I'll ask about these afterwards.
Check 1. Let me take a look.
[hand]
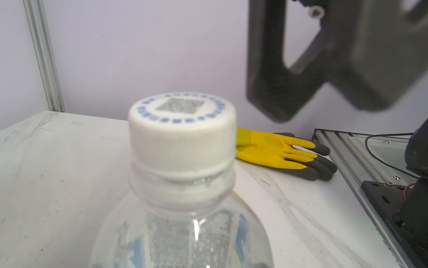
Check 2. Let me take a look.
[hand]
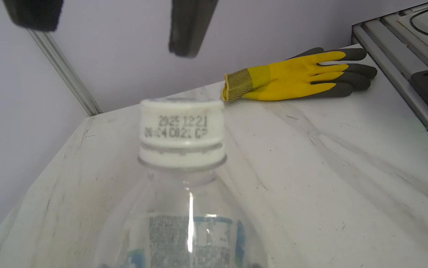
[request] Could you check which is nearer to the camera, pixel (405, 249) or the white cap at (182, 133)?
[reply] the white cap at (182, 133)
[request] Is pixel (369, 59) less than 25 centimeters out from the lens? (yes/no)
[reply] no
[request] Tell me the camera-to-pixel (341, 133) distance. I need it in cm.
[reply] ~33.5 centimeters
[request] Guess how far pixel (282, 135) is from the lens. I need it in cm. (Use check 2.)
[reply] ~36.4 centimeters
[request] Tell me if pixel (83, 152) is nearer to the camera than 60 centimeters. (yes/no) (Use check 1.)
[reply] yes
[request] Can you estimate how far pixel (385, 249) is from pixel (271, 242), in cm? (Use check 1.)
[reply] ~13.6 centimeters
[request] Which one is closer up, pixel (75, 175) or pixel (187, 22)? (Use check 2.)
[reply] pixel (187, 22)
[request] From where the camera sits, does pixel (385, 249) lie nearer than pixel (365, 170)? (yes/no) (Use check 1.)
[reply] yes
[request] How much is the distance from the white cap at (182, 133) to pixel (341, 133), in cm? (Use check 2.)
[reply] ~31.8 centimeters
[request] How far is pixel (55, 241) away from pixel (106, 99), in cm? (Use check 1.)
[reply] ~45.7 centimeters
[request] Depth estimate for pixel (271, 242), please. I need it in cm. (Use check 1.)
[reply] ~28.6 centimeters
